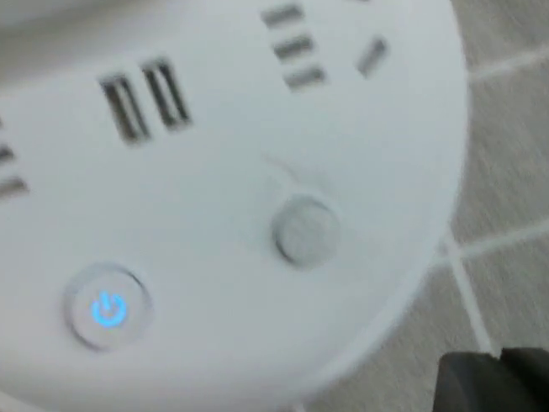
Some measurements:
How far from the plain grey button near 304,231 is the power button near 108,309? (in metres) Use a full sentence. Between the power button near 108,309 and the plain grey button near 304,231, the distance is 0.044 m.
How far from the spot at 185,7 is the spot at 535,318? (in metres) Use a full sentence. Between the spot at 535,318 and the spot at 185,7, the distance is 0.117 m.
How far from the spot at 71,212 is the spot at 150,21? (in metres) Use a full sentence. Between the spot at 150,21 and the spot at 71,212, the distance is 0.042 m.
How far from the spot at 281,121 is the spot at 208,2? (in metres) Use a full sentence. Between the spot at 208,2 and the spot at 281,121, the distance is 0.028 m.
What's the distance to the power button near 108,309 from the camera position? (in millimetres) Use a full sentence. The distance between the lens and the power button near 108,309 is 151 mm.
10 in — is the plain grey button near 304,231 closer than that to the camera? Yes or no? Yes.
